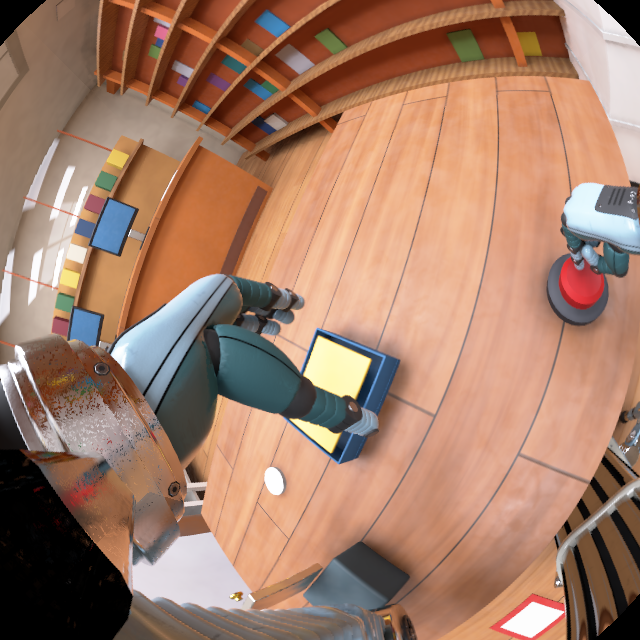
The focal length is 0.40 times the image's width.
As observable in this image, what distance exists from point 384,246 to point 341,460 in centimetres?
33.3

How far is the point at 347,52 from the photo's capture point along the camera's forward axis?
1.021 meters

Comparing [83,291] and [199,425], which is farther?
[83,291]

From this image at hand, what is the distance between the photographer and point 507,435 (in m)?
0.213

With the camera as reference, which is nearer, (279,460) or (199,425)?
(199,425)

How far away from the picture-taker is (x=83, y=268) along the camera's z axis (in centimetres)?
197.6

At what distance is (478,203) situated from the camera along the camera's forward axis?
296 mm

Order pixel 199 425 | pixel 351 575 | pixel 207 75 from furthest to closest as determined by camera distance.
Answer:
1. pixel 207 75
2. pixel 351 575
3. pixel 199 425

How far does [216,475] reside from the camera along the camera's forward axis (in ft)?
1.936

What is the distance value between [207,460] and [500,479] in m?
2.650

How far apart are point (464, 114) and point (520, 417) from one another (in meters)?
0.531

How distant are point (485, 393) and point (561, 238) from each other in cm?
22.3

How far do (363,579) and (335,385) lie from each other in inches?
11.10

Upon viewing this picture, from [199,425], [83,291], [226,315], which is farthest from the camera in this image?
[83,291]

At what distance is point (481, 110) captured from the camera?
0.299m

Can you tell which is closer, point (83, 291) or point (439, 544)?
point (439, 544)

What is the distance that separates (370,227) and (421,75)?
175.0 centimetres

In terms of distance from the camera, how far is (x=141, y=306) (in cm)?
190.2

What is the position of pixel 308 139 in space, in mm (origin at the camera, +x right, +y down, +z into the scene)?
(-126, -1984, 2301)

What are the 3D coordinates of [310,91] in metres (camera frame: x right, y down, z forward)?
(-0.087, -2.081, 1.650)

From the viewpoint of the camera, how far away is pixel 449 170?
337mm

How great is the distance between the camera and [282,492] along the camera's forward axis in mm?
409

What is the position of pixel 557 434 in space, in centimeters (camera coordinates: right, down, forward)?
(26.1, 12.6, 17.1)
